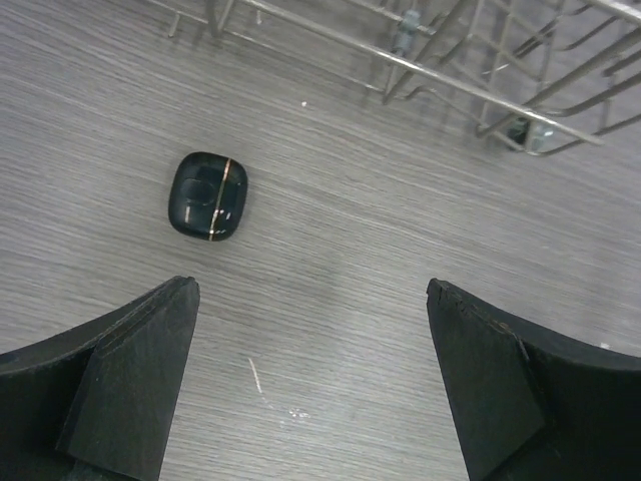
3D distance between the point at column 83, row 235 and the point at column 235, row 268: 3.7 inches
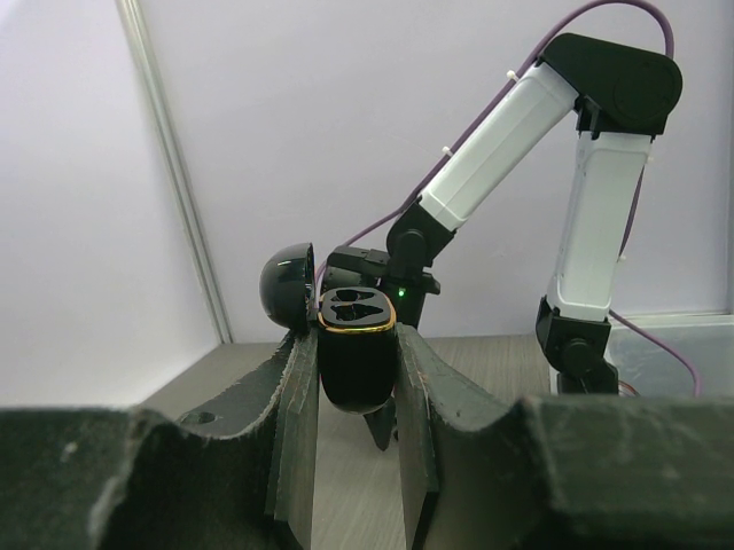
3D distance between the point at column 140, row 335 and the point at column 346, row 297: 33.6 inches
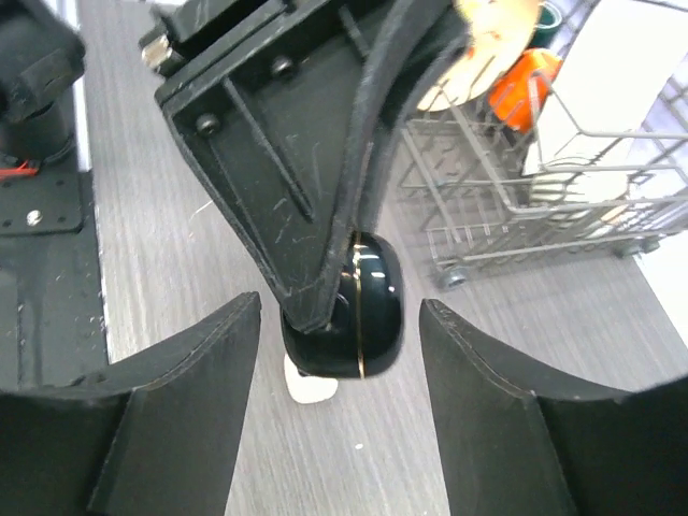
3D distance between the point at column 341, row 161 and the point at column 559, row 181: 16.8 inches
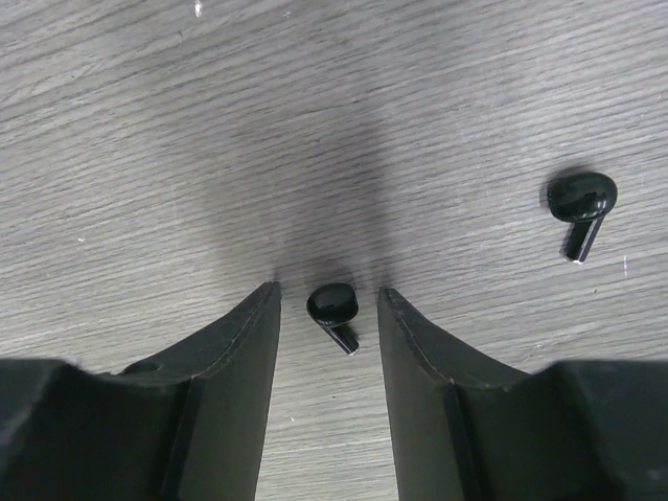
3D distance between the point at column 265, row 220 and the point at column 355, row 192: 1.3 inches
